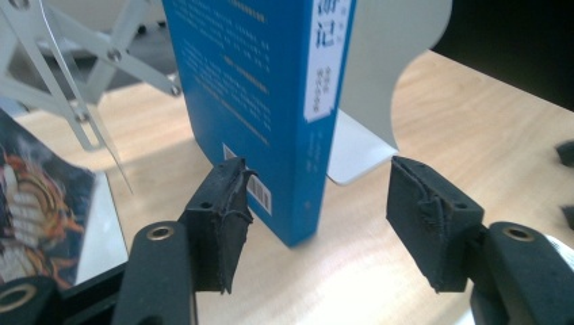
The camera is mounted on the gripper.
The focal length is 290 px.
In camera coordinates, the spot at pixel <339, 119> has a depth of 348 millimeters.
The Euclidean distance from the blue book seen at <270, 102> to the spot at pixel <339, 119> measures 206 millimeters.
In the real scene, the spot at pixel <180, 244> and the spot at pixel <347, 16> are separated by 108 millimeters, point to point.
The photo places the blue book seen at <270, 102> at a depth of 155 millimeters.
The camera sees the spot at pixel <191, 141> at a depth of 316 millimeters.
